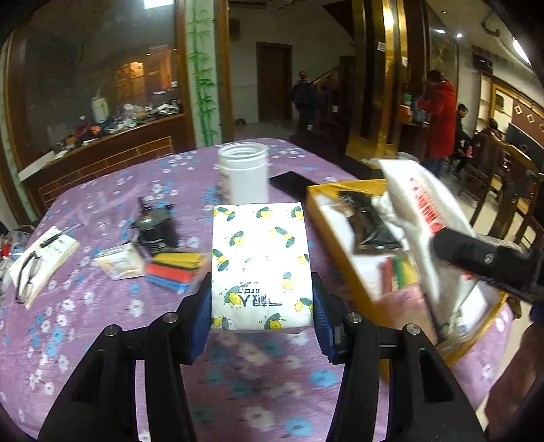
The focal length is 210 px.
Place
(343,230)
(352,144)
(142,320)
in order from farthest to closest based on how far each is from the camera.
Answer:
(352,144) → (343,230) → (142,320)

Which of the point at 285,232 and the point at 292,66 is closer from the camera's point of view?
the point at 285,232

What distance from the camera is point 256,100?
4.28m

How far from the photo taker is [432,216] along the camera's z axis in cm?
9.1

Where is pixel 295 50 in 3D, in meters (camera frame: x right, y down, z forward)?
(0.823, -4.160, 3.748)

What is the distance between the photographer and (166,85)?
0.98 metres

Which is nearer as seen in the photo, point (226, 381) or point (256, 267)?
point (256, 267)

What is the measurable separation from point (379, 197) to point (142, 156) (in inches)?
45.77

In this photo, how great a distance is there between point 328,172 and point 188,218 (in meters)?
0.35

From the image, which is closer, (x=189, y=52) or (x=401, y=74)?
(x=189, y=52)

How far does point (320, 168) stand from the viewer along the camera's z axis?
512mm

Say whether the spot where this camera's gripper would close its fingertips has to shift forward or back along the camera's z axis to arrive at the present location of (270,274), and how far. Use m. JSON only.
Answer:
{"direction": "back", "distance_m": 0.030}

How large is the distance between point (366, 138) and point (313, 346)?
2221 millimetres

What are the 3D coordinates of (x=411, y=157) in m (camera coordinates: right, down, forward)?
(1.796, -0.778, 1.939)

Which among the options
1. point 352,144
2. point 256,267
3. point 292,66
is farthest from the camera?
point 292,66

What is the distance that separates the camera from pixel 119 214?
380 millimetres

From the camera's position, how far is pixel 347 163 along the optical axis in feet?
7.27

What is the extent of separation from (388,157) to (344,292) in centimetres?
230.0

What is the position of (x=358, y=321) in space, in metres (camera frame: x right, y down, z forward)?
(0.039, 0.039, 0.070)

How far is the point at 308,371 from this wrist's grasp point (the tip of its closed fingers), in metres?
0.12

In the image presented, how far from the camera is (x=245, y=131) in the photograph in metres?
3.85

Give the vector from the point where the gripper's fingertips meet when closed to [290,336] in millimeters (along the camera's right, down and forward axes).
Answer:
(30, 80, 60)

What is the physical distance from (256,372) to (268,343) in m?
0.03

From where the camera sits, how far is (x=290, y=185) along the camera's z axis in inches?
17.05

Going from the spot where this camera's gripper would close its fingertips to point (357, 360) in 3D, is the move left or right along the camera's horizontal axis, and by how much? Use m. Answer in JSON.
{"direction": "right", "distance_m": 0.032}

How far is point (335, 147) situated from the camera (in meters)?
2.62

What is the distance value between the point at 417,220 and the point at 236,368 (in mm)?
191
